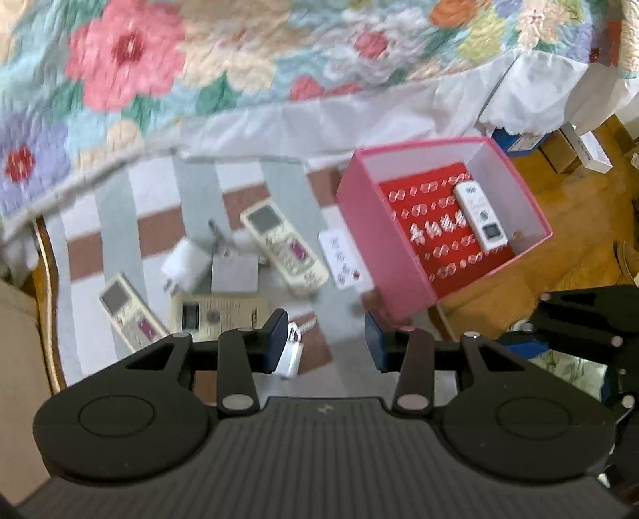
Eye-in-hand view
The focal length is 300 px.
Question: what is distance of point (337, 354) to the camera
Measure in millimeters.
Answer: approximately 351 millimeters

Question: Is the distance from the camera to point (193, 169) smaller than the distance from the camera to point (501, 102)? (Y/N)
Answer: Y

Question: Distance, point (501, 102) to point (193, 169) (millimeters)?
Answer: approximately 586 millimeters

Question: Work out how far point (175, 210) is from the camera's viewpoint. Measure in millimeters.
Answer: approximately 391 millimeters

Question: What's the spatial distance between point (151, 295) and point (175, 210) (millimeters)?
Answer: approximately 127 millimeters

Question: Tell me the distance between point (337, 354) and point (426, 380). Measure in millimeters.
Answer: approximately 300 millimeters

